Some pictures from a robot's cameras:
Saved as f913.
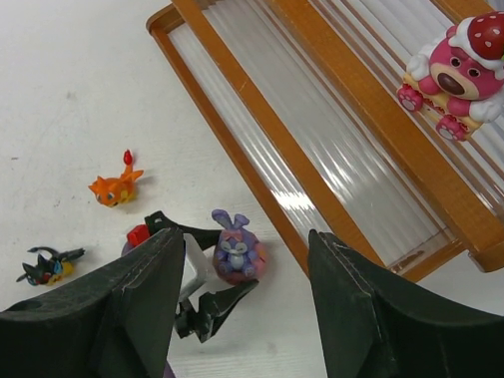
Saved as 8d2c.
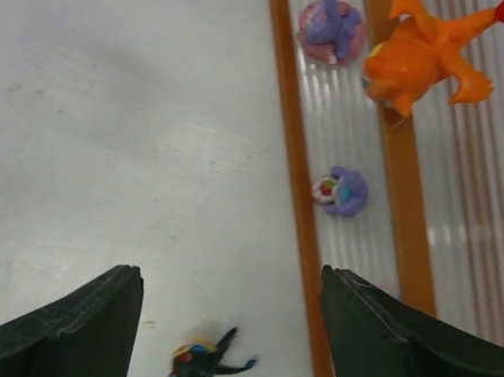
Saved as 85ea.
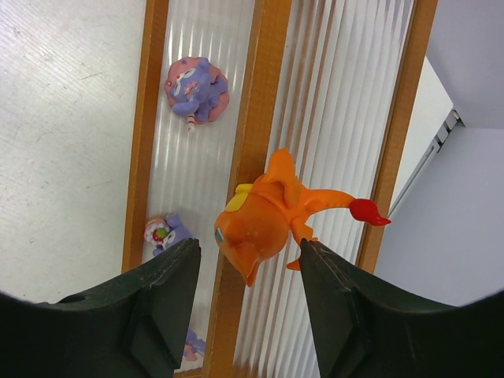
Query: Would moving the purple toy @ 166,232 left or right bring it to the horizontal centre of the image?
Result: right
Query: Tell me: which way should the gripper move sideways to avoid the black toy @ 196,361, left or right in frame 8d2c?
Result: right
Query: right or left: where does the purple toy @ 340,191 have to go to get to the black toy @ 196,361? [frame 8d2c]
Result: left
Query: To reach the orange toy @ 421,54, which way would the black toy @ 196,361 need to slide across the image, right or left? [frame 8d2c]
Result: right
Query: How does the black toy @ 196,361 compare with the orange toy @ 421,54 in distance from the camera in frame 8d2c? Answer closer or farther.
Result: farther
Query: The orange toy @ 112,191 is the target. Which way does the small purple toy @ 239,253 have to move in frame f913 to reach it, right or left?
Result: left
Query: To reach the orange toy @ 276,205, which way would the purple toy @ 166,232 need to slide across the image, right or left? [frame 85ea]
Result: right
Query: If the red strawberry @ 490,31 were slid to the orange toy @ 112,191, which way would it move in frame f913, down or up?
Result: down
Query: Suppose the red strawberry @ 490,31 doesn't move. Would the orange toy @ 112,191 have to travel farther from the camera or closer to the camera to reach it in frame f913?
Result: closer
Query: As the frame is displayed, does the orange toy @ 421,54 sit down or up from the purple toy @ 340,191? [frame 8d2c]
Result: up
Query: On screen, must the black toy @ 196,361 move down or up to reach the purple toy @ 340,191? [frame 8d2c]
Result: up
